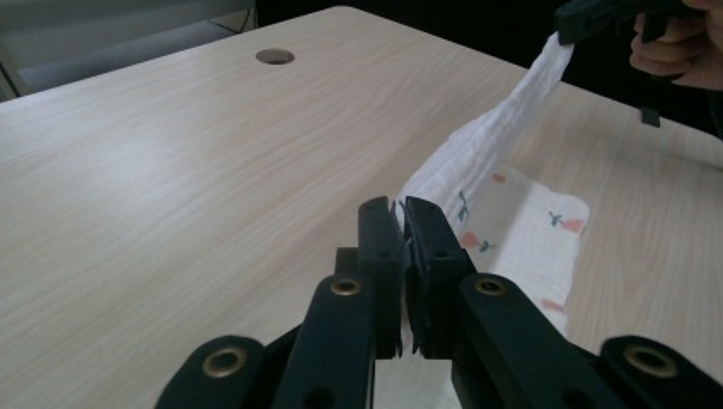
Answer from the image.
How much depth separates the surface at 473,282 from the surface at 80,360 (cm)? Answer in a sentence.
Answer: How much farther the surface at 80,360 is than the surface at 473,282 from the camera: 12.3 centimeters.
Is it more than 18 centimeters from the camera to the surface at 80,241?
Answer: yep
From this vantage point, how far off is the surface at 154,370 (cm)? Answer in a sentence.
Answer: The distance between the lens and the surface at 154,370 is 19.6 centimeters.
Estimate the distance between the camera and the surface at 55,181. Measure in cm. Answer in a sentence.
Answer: The camera is separated from the surface at 55,181 by 28.2 centimeters.
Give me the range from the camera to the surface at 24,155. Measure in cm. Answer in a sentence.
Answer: From the viewpoint of this photo, the surface at 24,155 is 29.8 centimeters away.
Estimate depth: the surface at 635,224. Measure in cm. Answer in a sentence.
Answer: The estimated depth of the surface at 635,224 from the camera is 32.2 centimeters.
